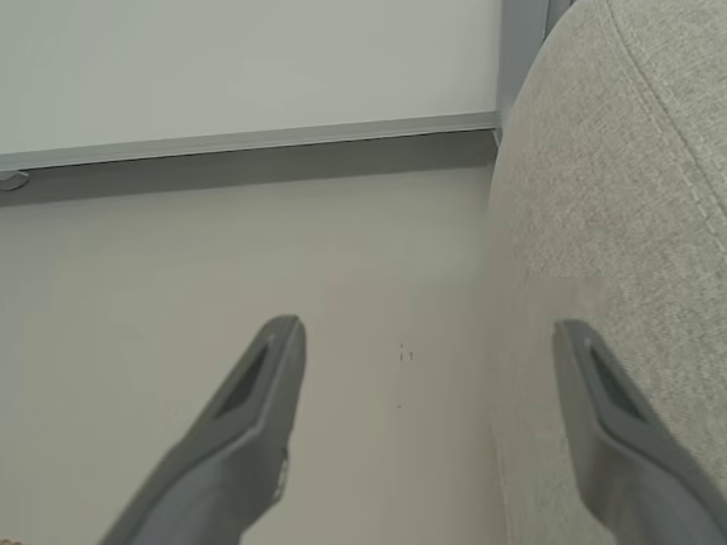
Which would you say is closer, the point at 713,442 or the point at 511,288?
the point at 713,442

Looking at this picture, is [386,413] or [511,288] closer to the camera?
[511,288]

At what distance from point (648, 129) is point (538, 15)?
41.9 centimetres

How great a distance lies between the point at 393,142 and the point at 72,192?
0.37m

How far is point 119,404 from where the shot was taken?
1.715ft

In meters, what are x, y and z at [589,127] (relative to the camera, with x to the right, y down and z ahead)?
(0.079, -0.051, 0.214)

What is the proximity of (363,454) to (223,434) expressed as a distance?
40.0 cm

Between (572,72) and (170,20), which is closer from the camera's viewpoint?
(572,72)

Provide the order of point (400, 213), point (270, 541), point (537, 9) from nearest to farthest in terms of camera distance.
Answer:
point (270, 541)
point (537, 9)
point (400, 213)

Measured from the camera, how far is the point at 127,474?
478 millimetres

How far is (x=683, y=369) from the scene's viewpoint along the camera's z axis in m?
0.14

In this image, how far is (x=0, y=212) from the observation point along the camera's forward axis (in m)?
0.73

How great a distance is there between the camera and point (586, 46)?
24.3cm

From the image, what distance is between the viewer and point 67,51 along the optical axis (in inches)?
23.15

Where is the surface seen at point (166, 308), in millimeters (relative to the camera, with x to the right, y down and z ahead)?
(-182, 35, 593)

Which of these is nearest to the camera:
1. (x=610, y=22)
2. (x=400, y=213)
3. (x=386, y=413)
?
(x=610, y=22)

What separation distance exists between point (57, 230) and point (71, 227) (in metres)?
0.01

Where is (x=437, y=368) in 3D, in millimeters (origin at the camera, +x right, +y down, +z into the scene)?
(62, 80, 509)

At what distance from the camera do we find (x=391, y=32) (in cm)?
57.8

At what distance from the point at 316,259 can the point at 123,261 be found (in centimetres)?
19.9

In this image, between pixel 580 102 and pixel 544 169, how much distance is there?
27mm

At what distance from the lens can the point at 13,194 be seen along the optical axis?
74.9 cm

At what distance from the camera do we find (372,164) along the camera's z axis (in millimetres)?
711
